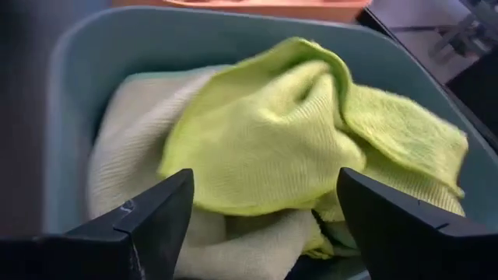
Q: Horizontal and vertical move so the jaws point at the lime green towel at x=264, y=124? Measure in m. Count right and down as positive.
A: (-0.003, -0.020)
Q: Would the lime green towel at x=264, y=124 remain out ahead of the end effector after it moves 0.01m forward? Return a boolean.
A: true
